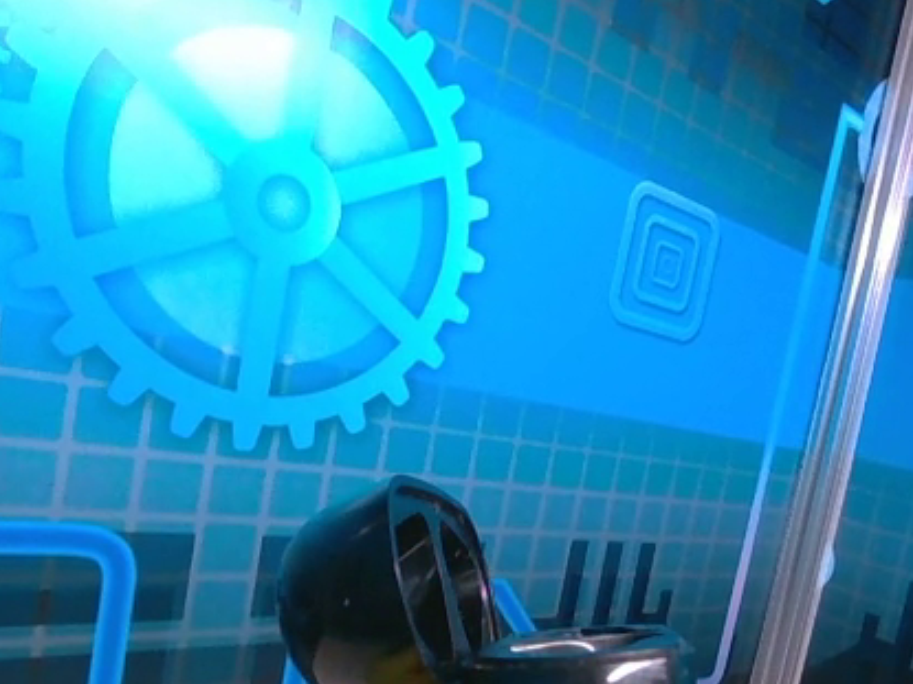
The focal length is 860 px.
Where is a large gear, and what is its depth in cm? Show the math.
Position in the image: (282, 203)
Edges: (19, 267), (455, 128)
Apparent span = sqrt((455 - 19)^2 + (267 - 128)^2) = 458 px
True span: about 26.9 cm
Depth = focal length * true span / apparent span = 860 * 26.9 / 458 = 50.5 cm
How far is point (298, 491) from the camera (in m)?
0.538
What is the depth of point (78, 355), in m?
0.440
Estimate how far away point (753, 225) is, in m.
0.783
